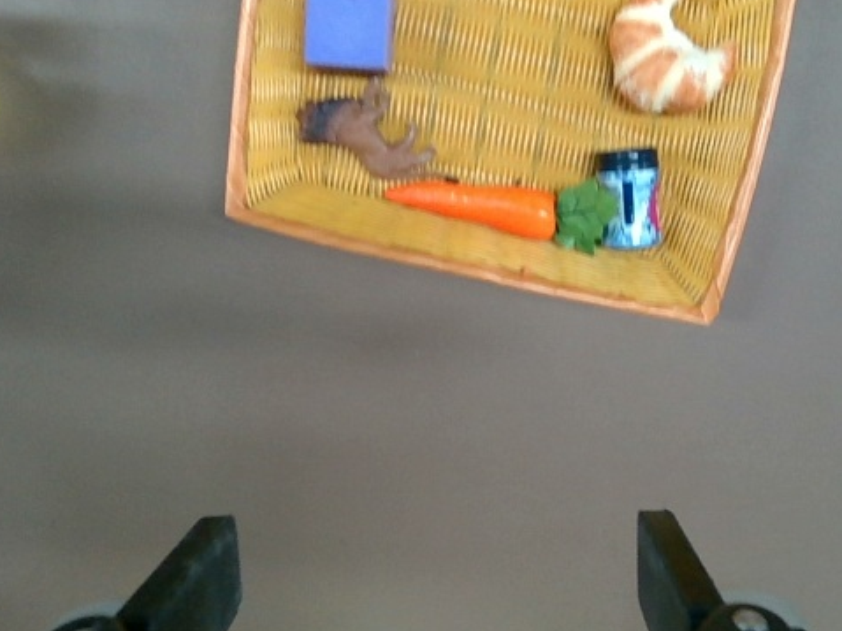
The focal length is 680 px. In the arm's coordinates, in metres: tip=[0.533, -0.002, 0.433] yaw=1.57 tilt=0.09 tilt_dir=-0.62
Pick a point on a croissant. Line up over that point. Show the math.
Croissant: at (663, 71)
Where the gripper would land: (490, 263)
Offset right in the image: about 0.132 m
Offset up in the image: about 0.143 m
Image right, in the arm's axes = (cos(yaw), sin(yaw)) = (cos(1.57), sin(1.57)) = (0.001, 1.000)
Image up, in the arm's axes = (-sin(yaw), cos(yaw)) = (-1.000, 0.001)
Move = offset right * image right + offset up * image up = 0.132 * (0.001, 1.000) + 0.143 * (-1.000, 0.001) = (-0.143, 0.132) m
Goal = tip + move = (0.533, -0.002) + (-0.143, 0.132) = (0.390, 0.130) m
Length of the move = sqrt((-0.143)^2 + 0.132^2) = 0.195 m
Lined up before the move (within 0.02 m)? 0.195 >= 0.02, so no
